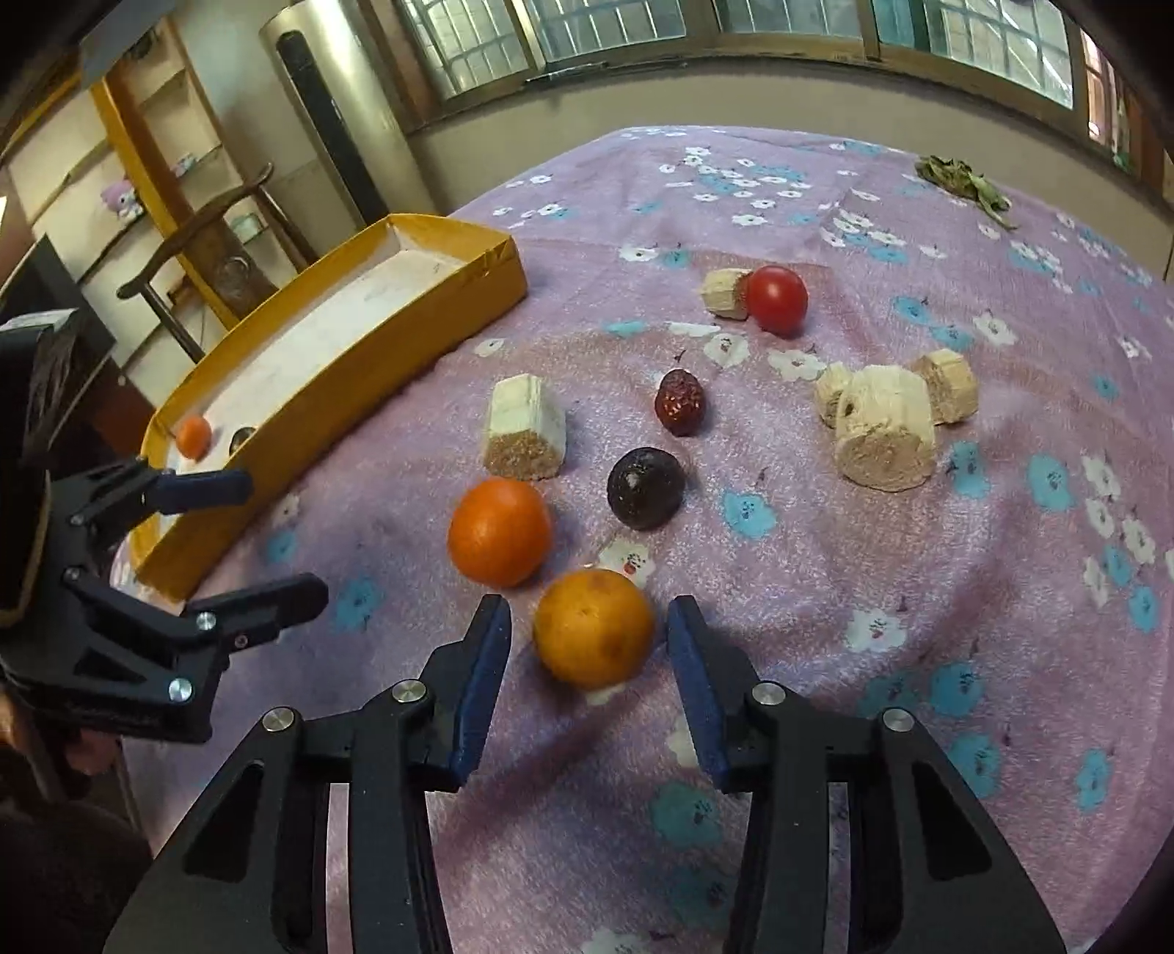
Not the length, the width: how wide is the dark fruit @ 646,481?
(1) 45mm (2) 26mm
(2) 26mm
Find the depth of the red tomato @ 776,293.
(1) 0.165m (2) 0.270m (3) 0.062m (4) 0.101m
(1) 0.165m
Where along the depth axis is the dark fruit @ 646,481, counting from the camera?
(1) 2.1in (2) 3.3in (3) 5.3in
(3) 5.3in
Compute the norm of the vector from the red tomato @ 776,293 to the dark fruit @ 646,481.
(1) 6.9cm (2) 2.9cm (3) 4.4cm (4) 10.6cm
(4) 10.6cm
